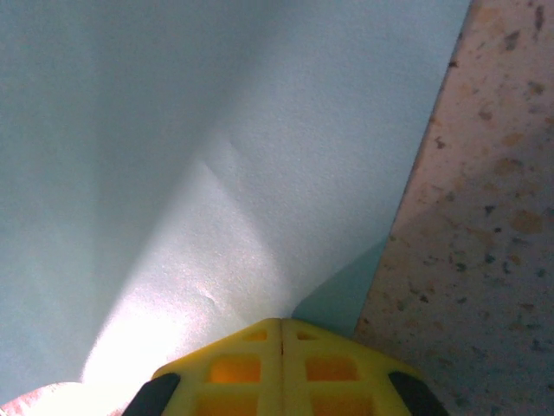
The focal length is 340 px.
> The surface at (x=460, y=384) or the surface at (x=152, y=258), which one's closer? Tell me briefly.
Pretty sure it's the surface at (x=460, y=384).
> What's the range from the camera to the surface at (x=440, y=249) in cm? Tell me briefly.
I'd estimate 6.7 cm.
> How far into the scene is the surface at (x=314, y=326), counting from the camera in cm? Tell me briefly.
Its depth is about 8.5 cm.
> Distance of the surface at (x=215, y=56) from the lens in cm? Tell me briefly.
Roughly 8.0 cm.
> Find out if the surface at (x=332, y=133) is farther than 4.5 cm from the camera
Yes
